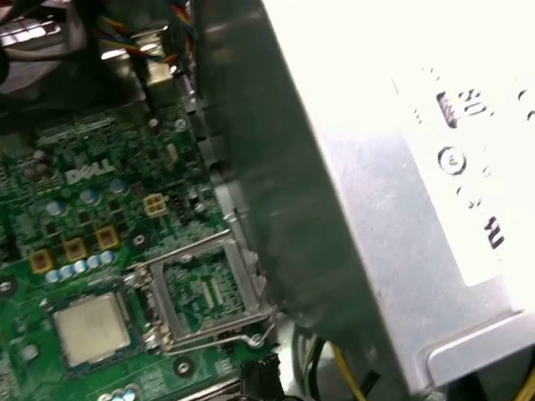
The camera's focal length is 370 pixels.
**Question:** From the camera's point of view, which is nearer: the grey power supply box at pixel x=387, y=177 or the green motherboard at pixel x=23, y=279?
**Answer:** grey power supply box

**Question:** Does the cpu at pixel x=91, y=327 measure less than 2 cm from side to side?
**Answer:** no

**Question:** Work out how far the grey power supply box at pixel x=387, y=177 is from the green motherboard at pixel x=23, y=279. Give it in cm. Number only.
**Answer:** 19.6

**Question:** The metal-framed socket at pixel x=205, y=296 is how far from the camera? Give it in cm. Number only.
**Answer:** 20.8

